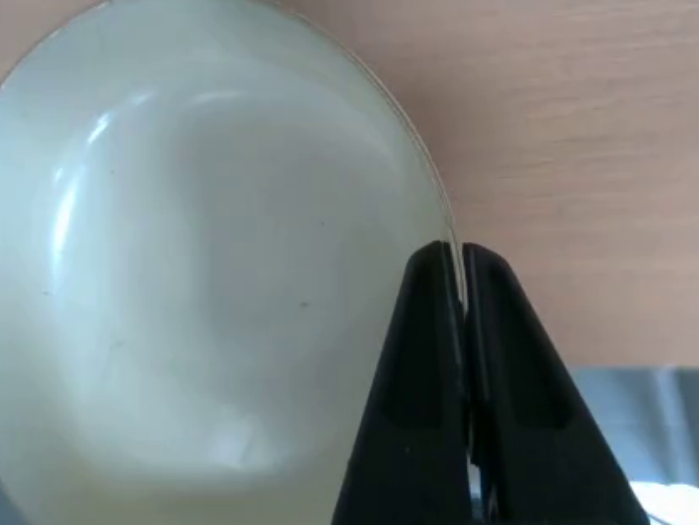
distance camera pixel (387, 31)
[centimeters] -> 26.4 cm.
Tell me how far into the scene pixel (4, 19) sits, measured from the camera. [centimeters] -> 35.0 cm.
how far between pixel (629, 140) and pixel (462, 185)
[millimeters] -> 75 mm.
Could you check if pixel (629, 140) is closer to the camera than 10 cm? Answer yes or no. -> No.
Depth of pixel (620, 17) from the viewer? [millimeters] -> 230 mm.
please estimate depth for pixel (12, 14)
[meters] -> 0.348 m.
